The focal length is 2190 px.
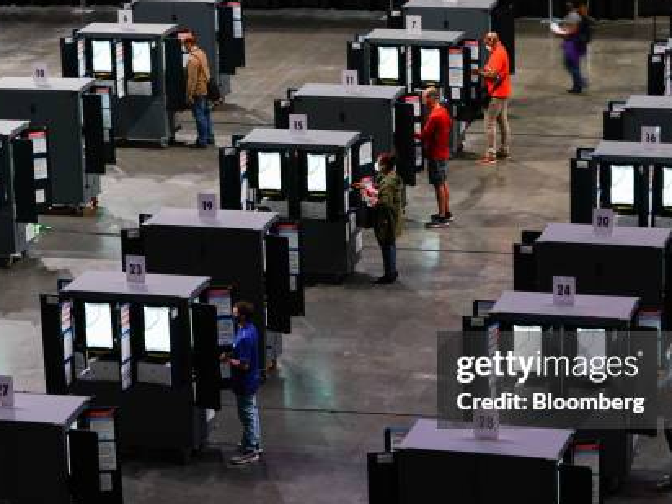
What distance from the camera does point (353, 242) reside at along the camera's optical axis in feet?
82.9

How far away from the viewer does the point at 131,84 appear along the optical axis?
102 ft

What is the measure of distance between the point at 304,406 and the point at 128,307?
2676 millimetres

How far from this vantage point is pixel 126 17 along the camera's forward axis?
3170 centimetres

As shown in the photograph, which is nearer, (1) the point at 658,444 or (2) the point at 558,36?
(1) the point at 658,444

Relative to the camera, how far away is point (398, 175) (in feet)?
86.2

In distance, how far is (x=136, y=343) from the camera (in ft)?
64.7

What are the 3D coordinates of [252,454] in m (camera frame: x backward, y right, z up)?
(-20.05, -0.77, -1.85)

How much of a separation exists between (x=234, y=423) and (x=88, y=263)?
5581mm

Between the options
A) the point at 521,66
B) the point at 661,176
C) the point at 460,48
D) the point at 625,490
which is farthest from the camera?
the point at 521,66

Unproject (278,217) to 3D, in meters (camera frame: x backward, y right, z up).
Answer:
(-21.93, -0.58, 0.34)

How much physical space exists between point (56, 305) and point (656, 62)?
12.2 metres

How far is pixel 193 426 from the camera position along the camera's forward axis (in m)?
20.0

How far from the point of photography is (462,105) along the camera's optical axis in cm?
3020

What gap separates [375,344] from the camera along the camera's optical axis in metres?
23.1

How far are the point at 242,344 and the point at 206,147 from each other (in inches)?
477

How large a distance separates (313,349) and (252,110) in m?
11.1

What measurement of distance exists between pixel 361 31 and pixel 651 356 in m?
20.8

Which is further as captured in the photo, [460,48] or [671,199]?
[460,48]

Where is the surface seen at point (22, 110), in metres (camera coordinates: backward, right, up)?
(-27.69, -3.96, 1.79)

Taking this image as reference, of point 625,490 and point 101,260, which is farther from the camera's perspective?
point 101,260

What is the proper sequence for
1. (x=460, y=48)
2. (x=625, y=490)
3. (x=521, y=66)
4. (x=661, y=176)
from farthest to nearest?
(x=521, y=66), (x=460, y=48), (x=661, y=176), (x=625, y=490)

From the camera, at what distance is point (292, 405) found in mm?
21476
